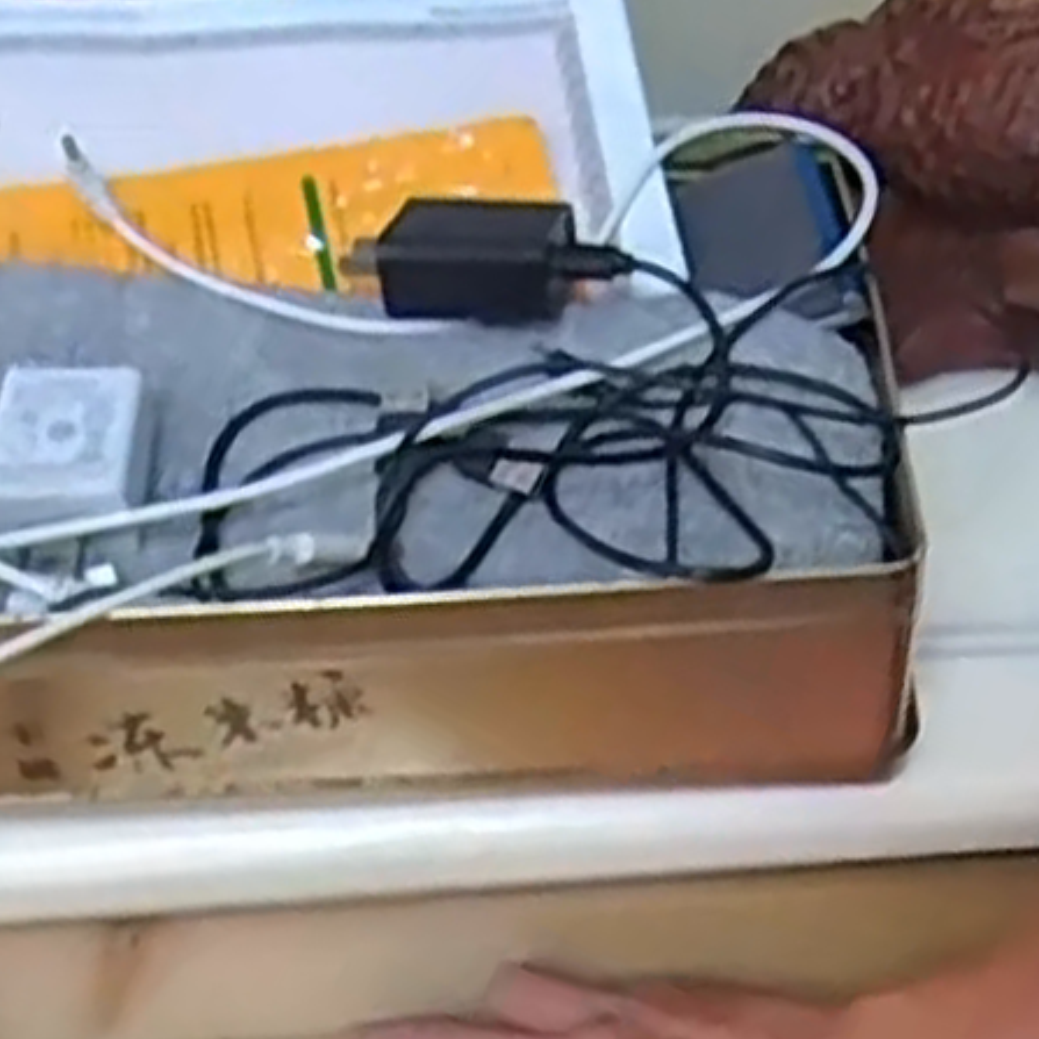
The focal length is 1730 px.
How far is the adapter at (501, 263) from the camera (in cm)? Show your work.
Opposite edges: (348, 261), (623, 270)
Physical size ≈ 7.6 cm
Size in the image = √((623 − 348)² + (270 − 261)²) = 275 px
Distance = focal length × physical size / size in the image = 1730 × 7.6 / 275 = 47.8 cm
